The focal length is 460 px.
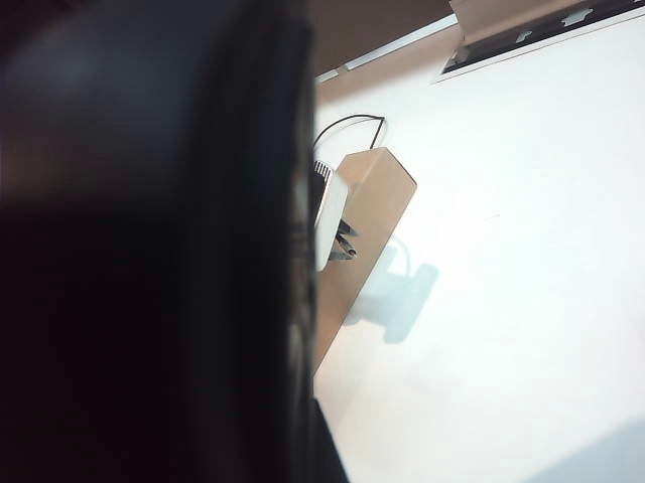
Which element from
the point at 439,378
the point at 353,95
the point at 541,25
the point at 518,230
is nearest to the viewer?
the point at 439,378

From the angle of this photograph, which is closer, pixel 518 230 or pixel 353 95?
pixel 518 230

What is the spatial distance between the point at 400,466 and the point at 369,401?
0.201 ft

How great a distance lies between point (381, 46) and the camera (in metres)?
0.836

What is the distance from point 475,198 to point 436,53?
0.372 metres

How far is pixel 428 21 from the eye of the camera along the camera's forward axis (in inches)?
29.30

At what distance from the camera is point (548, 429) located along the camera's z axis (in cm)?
27.3

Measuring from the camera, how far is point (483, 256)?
392mm

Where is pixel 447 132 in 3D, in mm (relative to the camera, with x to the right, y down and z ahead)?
(144, -130, 552)

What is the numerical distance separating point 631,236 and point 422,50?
1.791 ft

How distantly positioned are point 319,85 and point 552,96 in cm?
63.9

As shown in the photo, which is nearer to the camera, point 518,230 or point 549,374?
point 549,374

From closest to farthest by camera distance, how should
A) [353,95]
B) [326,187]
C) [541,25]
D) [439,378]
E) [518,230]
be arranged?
[326,187] < [439,378] < [518,230] < [541,25] < [353,95]

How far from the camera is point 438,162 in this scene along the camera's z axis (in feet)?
1.722

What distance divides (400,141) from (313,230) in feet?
1.245

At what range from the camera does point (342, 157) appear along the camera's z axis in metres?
0.704

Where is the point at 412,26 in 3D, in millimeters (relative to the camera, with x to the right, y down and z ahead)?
(141, -356, 767)

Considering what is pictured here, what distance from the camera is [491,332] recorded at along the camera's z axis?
33.9 cm

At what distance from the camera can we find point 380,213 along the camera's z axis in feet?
1.595

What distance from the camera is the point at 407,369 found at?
0.367 m

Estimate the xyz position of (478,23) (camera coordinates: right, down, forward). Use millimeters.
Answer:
(216, -312, 664)

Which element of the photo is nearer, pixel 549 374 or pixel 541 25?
pixel 549 374

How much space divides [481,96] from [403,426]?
40.1 cm
